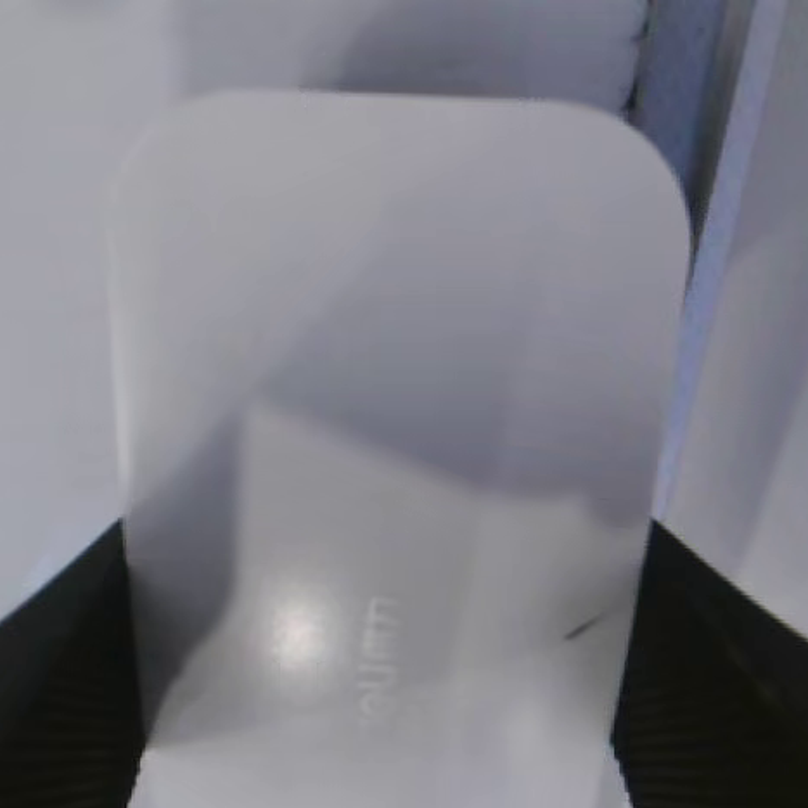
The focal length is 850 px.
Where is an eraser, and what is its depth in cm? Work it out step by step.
Location: (398, 435)
Edge pixels: (123, 460), (656, 460)
Apparent size = 656 - 123 = 533 px
Actual size ≈ 6.0 cm
Depth = focal length × actual size / apparent size = 850 × 6.0 / 533 = 9.6 cm
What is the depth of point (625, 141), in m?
0.086
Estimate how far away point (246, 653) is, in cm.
10.3
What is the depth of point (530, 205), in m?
0.087
